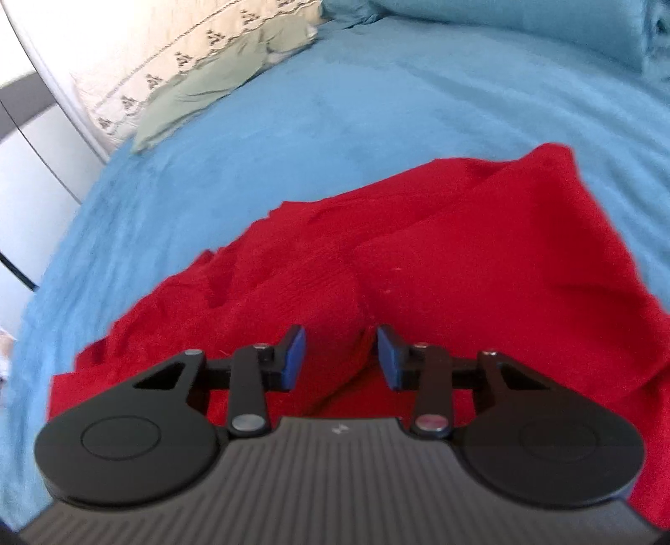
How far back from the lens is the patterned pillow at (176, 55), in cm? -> 88.6 centimeters
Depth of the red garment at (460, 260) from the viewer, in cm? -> 14.3 centimeters
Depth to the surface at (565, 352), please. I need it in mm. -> 106 millimeters
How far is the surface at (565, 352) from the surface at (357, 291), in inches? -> 4.0 inches
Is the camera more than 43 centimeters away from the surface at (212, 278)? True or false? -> False
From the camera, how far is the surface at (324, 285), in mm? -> 159 millimeters
